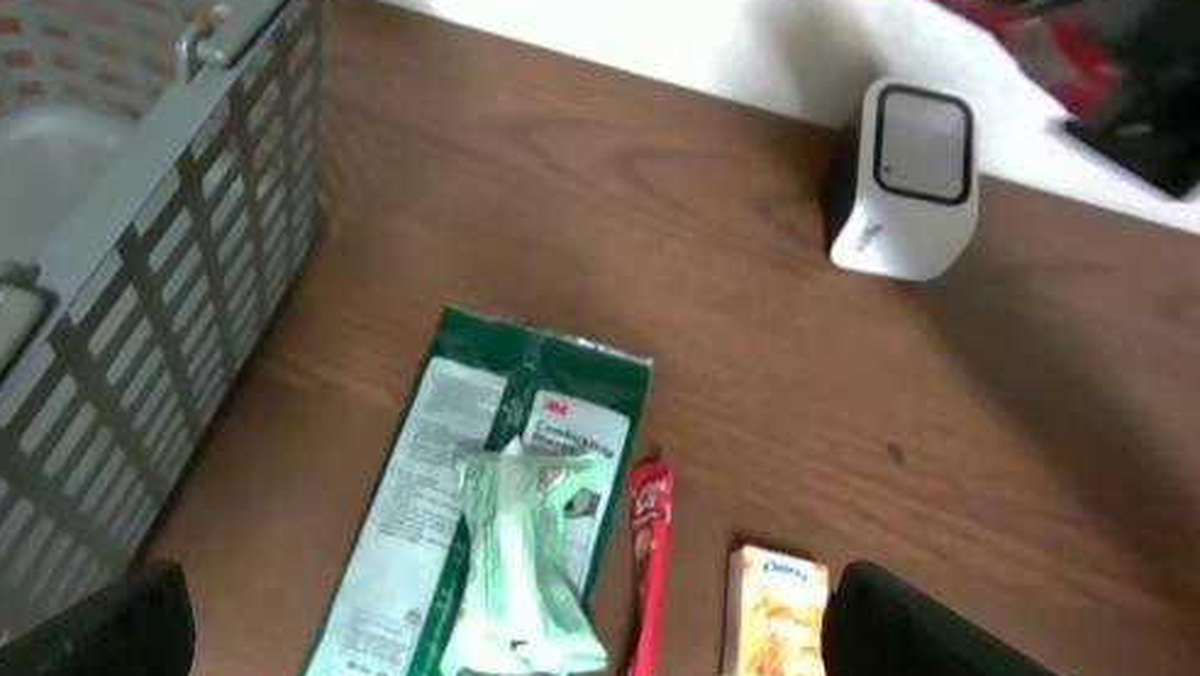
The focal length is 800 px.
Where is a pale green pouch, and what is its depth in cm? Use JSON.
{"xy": [523, 628], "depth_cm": 39.0}
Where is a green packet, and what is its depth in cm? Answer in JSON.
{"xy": [528, 384], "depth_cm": 49.6}
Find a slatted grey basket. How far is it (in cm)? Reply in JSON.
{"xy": [23, 54], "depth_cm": 49.9}
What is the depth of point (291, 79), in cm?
33.4
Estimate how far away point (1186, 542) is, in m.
0.512
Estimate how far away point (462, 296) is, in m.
0.538
